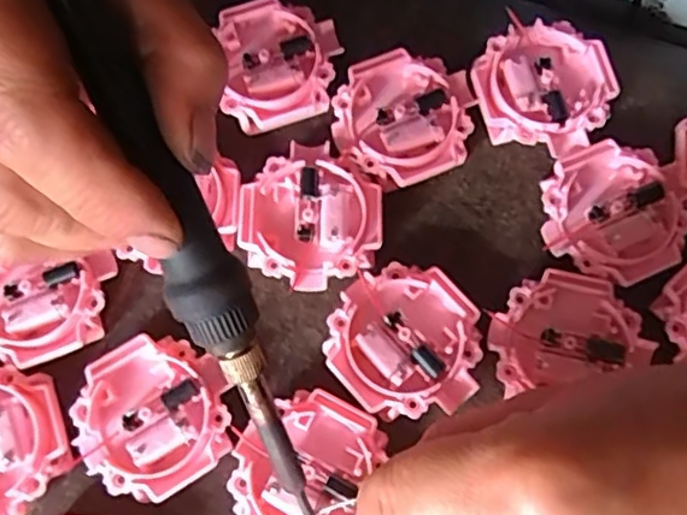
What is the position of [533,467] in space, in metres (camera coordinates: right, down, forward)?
(0.039, 0.044, 0.144)

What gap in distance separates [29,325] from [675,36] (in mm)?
301

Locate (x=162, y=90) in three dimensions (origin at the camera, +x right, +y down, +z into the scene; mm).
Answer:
(-44, -40, 168)

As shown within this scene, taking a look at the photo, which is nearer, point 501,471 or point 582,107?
point 501,471

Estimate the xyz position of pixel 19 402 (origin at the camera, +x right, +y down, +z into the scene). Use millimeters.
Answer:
(-111, 50, 238)

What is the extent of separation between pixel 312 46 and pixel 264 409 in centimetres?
14.5

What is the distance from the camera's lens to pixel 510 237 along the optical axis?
0.266 metres

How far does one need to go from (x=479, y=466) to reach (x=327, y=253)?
0.117 meters

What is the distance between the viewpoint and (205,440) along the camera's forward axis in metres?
0.234

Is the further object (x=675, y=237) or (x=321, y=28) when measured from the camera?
(x=321, y=28)

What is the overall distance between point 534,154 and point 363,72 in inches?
2.92

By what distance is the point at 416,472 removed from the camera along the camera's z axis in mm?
164

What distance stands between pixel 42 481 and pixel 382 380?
119 mm

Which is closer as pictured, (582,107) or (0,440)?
(0,440)

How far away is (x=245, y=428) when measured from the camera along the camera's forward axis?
0.238 m

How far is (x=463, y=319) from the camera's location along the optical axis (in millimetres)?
244

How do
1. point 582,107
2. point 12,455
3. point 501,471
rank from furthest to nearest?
point 582,107 > point 12,455 > point 501,471

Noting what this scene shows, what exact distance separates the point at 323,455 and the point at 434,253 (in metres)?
0.086

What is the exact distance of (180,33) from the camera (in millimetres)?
171

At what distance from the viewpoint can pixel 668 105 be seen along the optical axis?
27.7 centimetres

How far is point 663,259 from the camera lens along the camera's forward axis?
9.82 inches

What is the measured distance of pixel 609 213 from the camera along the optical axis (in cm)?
25.4

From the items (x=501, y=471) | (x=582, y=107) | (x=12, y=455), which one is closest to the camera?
(x=501, y=471)
